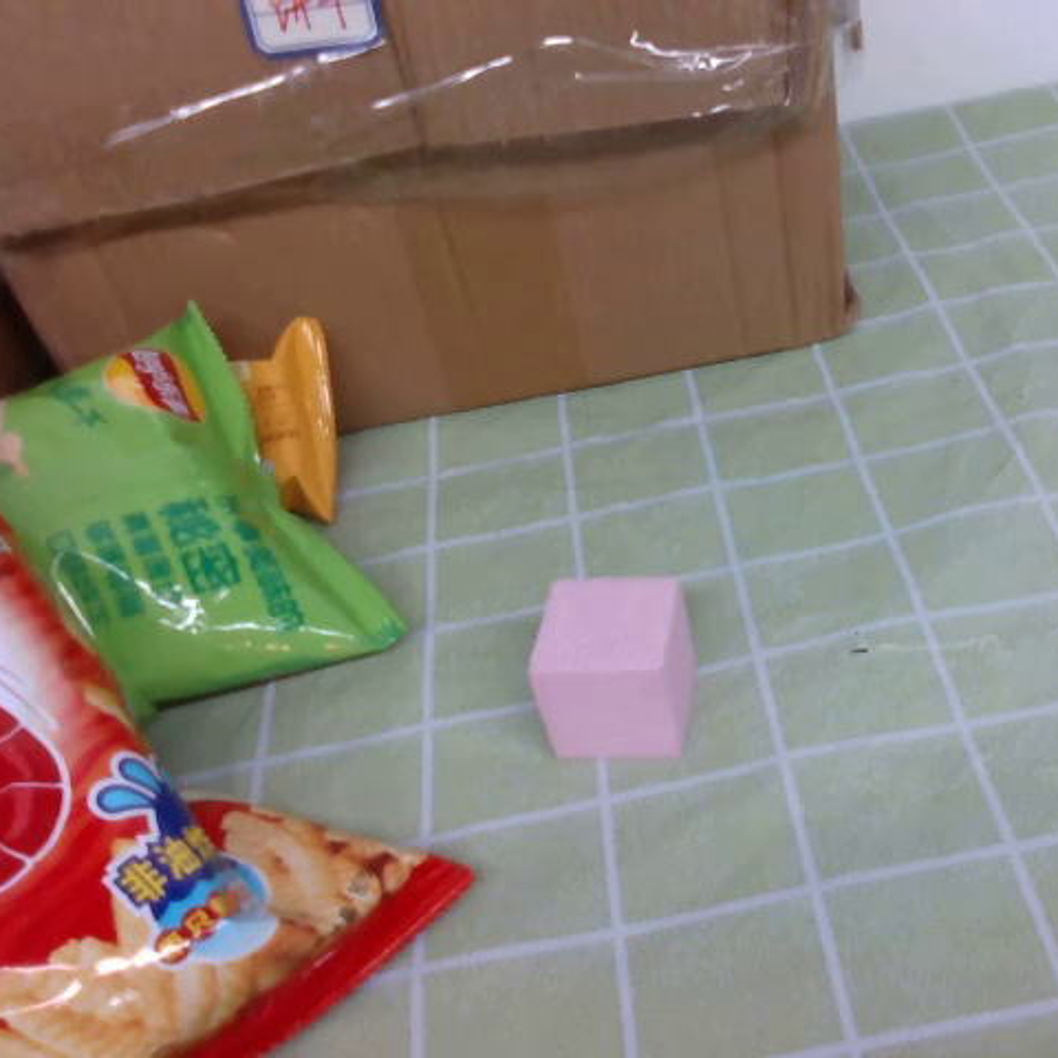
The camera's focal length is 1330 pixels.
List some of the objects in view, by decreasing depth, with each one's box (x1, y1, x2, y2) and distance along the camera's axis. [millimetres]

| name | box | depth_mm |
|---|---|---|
| brown cardboard box | [4, 97, 851, 430] | 475 |
| orange snack bag | [234, 317, 337, 522] | 460 |
| pink cube | [529, 577, 694, 758] | 349 |

